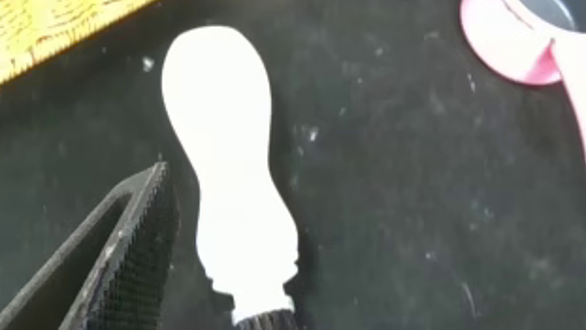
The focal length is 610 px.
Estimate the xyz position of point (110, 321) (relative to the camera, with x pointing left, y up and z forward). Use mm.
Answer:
(26, -22, 89)

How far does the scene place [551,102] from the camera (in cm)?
34.5

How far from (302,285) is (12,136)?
5.98 inches

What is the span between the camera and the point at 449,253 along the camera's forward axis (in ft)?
0.977

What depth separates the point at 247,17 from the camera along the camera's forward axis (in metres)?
0.340

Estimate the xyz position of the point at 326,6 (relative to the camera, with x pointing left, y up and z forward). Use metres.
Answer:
(-0.020, 0.089, 0.349)

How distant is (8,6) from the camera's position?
27.4cm

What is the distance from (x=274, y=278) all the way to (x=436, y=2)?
0.202 meters

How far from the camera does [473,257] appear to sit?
299 mm

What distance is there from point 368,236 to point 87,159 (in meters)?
0.138

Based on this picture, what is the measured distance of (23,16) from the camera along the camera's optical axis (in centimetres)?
28.5

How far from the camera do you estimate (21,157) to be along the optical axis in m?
0.294

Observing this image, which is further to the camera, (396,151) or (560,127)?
(560,127)

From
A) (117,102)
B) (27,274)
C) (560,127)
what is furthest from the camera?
(560,127)

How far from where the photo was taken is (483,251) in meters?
0.301

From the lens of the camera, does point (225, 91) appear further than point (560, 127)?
No

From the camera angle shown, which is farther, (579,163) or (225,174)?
(579,163)

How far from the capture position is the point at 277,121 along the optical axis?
31.6cm

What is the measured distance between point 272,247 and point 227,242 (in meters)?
0.020

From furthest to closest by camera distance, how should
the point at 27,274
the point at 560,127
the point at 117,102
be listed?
the point at 560,127
the point at 117,102
the point at 27,274

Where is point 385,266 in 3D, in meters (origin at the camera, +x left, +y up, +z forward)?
(-0.045, -0.049, 0.291)

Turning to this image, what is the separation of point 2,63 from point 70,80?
0.098 ft

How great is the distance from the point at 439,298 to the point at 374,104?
108 mm
